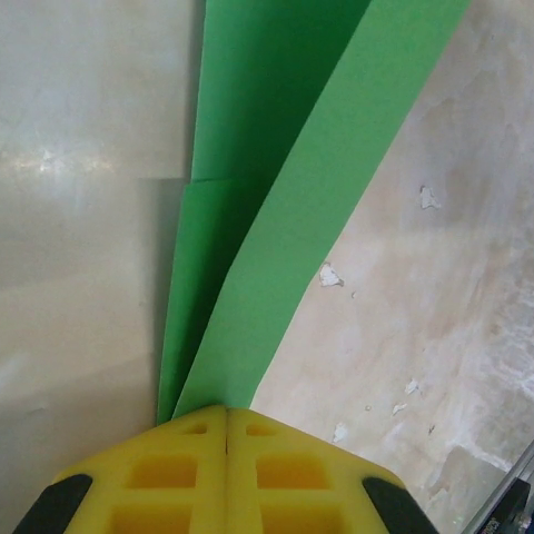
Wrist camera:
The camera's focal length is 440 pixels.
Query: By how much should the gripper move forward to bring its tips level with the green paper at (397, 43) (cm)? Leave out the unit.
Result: 1.8
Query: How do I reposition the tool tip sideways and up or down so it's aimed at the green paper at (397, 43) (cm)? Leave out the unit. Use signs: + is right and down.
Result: (3.0, -7.4)
